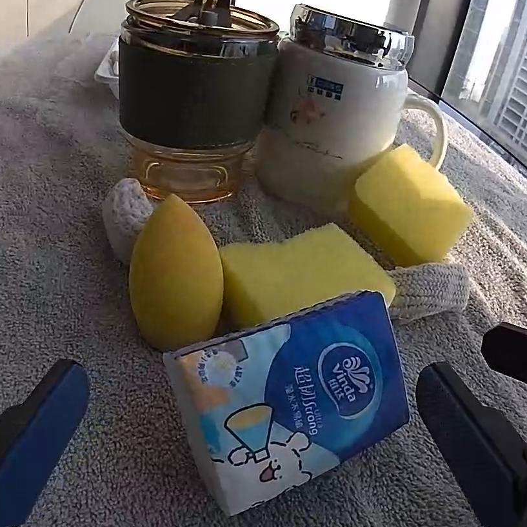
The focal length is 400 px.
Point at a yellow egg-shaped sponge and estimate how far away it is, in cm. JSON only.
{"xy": [176, 285], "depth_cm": 14.8}
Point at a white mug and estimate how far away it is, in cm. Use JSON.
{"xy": [334, 111], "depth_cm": 20.5}
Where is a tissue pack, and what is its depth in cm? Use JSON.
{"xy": [280, 402], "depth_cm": 10.7}
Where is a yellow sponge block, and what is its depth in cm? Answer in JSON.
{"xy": [406, 204], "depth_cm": 20.7}
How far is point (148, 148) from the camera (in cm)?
20.6
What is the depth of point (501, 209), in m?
0.300
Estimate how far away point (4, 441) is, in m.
0.065
